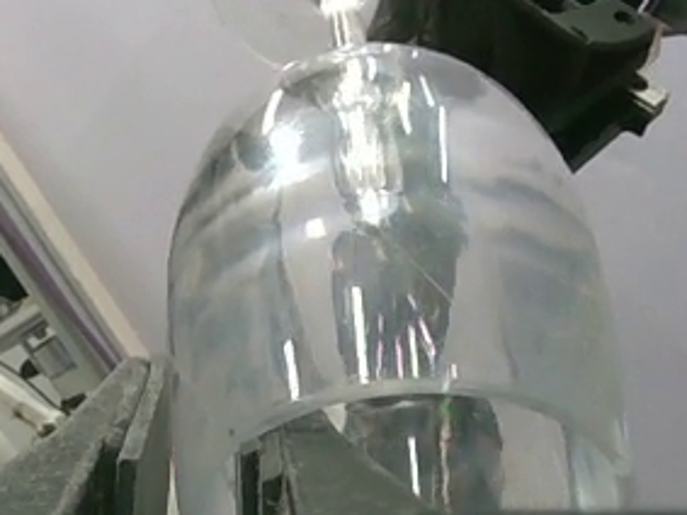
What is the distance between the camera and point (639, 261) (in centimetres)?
73.6

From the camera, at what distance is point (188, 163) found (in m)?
0.761

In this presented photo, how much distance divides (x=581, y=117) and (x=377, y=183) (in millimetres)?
191

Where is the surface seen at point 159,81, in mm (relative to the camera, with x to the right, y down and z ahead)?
(-146, -138, 742)

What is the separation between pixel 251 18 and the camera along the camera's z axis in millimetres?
267

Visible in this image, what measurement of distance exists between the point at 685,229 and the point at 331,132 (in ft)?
2.054

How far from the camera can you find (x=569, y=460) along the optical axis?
12.9 centimetres

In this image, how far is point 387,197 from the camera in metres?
0.139

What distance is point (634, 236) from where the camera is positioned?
730mm

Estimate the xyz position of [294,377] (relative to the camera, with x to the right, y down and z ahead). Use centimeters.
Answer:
(-0.6, 1.5, 12.3)

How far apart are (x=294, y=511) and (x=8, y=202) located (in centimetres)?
72.7

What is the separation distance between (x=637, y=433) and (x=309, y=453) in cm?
73.3

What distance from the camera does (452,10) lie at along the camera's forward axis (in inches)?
9.88

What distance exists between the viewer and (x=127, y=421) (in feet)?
0.352

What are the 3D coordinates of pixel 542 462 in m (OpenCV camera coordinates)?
(0.026, 0.027, 0.128)

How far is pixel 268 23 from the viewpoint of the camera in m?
0.266

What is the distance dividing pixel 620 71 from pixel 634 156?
1.362ft

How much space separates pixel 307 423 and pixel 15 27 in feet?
2.342
